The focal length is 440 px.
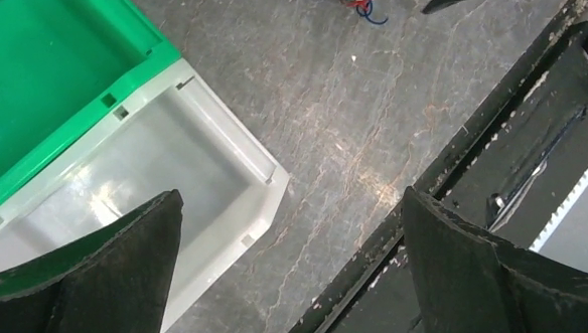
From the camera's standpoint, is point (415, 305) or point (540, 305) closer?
point (540, 305)

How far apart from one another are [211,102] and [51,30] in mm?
126

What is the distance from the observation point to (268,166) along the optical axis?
32.3cm

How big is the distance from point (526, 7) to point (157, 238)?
448 mm

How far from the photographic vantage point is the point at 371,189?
39.5 centimetres

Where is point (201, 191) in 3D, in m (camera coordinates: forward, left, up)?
(0.347, 0.073, -0.020)

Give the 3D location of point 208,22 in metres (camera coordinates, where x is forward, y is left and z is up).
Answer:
(0.339, 0.068, 0.114)

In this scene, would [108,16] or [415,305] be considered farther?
[415,305]

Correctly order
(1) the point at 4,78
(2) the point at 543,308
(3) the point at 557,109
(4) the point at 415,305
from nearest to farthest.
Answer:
(2) the point at 543,308, (1) the point at 4,78, (4) the point at 415,305, (3) the point at 557,109

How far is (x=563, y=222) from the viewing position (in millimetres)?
462

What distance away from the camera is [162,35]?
0.978 ft

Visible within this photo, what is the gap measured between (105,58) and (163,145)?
77 millimetres

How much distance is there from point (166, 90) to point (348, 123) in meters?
0.16

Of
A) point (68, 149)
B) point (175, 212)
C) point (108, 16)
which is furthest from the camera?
point (108, 16)

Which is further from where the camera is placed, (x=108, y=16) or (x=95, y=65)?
(x=95, y=65)

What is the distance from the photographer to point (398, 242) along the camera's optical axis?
0.41m

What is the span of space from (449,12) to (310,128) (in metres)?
0.18

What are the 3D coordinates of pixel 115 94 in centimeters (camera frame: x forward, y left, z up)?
(25.0, 10.4, 4.2)

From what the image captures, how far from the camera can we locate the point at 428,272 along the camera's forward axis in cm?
12.1

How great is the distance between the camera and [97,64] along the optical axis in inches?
12.44

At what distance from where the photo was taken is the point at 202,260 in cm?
29.4

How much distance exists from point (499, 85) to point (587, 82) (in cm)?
11.3

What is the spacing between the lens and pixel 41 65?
30.5cm
